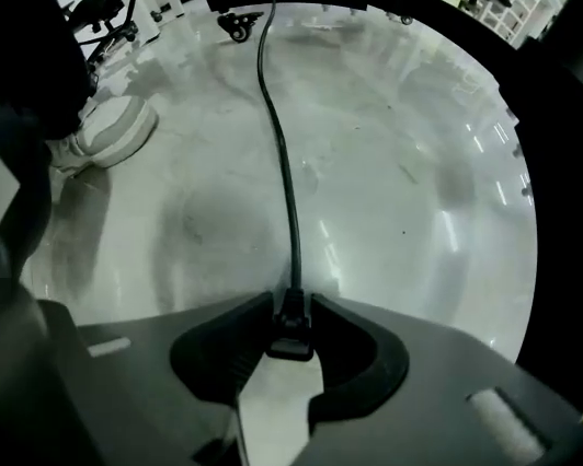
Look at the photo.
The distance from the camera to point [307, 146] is 12 centimeters.
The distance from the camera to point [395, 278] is 10 centimeters.
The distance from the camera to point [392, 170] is 11 centimeters.
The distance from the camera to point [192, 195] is 12 centimeters.
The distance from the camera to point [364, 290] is 11 centimeters.
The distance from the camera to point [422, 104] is 12 centimeters.
